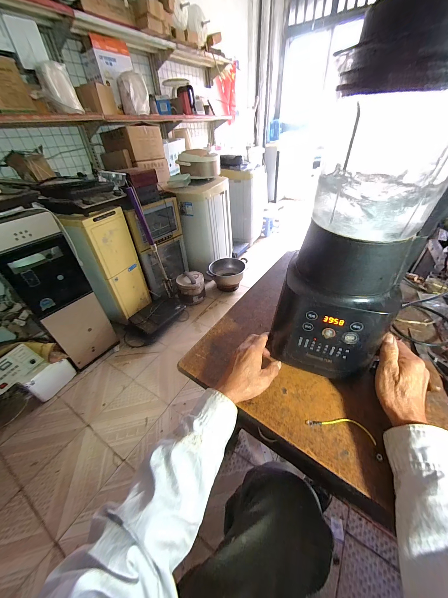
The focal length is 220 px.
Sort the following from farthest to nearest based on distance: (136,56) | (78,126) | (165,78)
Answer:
(165,78) > (136,56) > (78,126)

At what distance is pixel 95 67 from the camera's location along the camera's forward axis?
1465 millimetres

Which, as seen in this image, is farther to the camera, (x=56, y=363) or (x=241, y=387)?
(x=56, y=363)

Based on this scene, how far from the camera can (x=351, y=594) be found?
2.341 feet

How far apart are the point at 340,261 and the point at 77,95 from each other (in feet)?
6.059

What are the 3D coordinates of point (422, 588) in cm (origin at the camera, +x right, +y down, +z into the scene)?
(21.2, 30.9, 23.2)

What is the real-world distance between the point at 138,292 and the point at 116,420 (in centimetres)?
82.2

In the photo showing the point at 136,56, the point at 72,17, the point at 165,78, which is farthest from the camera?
the point at 165,78

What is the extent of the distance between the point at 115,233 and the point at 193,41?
6.060 feet

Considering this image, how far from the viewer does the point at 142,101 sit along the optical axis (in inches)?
62.34

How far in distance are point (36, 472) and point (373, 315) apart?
1524 mm

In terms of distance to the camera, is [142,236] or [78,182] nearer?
[78,182]

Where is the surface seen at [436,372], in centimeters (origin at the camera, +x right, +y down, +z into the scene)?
(39.8, 13.7, 40.7)

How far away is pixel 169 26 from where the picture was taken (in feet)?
5.121

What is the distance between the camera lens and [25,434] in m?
1.201

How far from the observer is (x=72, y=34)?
1.304 meters

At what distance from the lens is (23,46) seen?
1.027 m

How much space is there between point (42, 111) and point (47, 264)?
0.926 m

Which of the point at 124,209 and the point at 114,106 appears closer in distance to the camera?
the point at 124,209

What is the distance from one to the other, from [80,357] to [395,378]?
1.472m

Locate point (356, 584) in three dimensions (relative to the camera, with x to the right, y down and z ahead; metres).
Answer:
(0.441, 0.951, 0.727)

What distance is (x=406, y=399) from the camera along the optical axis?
315mm

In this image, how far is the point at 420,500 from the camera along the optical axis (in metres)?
0.256
